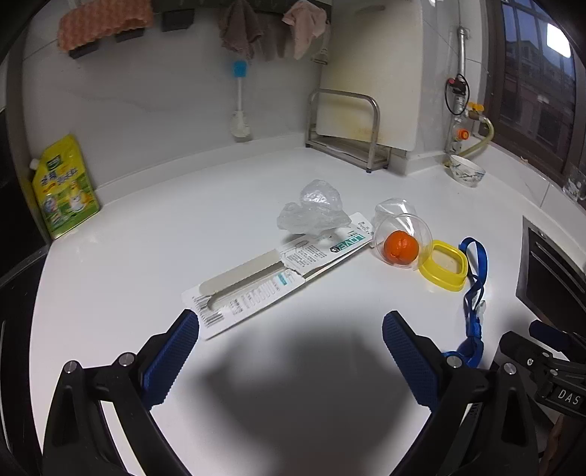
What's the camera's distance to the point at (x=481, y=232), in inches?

12.6 inches

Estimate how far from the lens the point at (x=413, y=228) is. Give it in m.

0.251 meters

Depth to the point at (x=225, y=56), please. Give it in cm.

35.2 centimeters

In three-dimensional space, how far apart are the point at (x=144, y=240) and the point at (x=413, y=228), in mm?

352 millimeters

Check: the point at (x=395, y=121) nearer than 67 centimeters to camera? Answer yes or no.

yes

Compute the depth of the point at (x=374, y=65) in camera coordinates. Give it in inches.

14.5 inches

